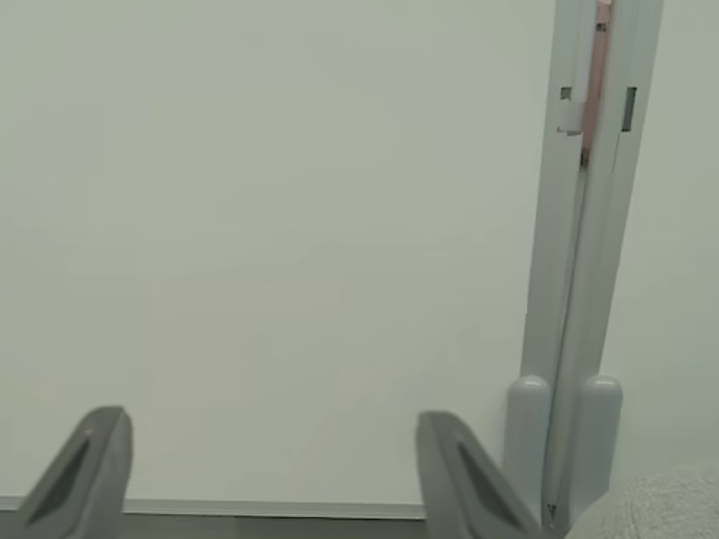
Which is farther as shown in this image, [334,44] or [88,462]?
[334,44]

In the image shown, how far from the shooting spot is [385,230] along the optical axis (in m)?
0.678

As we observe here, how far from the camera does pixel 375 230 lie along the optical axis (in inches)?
26.67

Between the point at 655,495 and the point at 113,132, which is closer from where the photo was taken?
the point at 655,495

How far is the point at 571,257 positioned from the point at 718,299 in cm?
13.4

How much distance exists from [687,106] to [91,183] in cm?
51.2

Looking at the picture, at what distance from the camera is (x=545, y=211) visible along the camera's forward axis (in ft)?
2.219

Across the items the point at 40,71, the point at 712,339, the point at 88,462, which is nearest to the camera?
the point at 88,462

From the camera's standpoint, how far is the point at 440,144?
655 mm

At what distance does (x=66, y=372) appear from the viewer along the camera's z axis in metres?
0.722

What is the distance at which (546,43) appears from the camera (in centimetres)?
63.2

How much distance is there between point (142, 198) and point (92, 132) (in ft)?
0.238

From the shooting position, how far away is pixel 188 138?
648 mm

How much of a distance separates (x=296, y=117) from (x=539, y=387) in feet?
1.120

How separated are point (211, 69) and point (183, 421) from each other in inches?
13.97

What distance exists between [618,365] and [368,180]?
297 millimetres

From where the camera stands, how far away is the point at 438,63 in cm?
63.4

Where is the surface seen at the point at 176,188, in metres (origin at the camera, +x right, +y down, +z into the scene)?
(-0.169, -0.075, 0.662)

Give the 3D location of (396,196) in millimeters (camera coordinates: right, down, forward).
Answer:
(31, -63, 668)

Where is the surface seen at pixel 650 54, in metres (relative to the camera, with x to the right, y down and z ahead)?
(0.227, -0.166, 0.634)

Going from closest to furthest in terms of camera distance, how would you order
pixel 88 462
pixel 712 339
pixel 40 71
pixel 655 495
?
pixel 88 462 < pixel 655 495 < pixel 40 71 < pixel 712 339

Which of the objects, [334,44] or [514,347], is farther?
[514,347]

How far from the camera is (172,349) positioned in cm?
71.3
